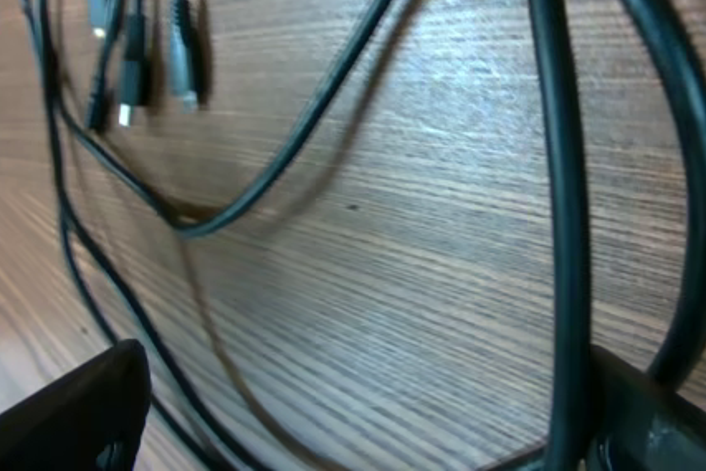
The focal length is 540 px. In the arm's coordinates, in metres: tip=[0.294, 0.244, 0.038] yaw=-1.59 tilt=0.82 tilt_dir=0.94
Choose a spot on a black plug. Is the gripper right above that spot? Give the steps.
Black plug: pixel (134, 57)
Spot straight below the gripper: (497, 314)
Error right in the image ≈ -0.183 m
Error up in the image ≈ 0.089 m
Image right, in the arm's axes = (cos(yaw), sin(yaw)) = (cos(-1.59), sin(-1.59)) = (-0.019, -1.000)
Image up, in the arm's axes = (-sin(yaw), cos(yaw)) = (1.000, -0.019)
Move = error right × image right + error up × image up = -0.183 × (-0.019, -1.000) + 0.089 × (1.000, -0.019) = (0.092, 0.181) m
New position = tip + move = (0.294, 0.244) + (0.092, 0.181) = (0.386, 0.425) m
Length of the move = √(0.092² + 0.181²) = 0.203 m
Lined up (within 0.02 m)? 0.203 ≥ 0.02, so no
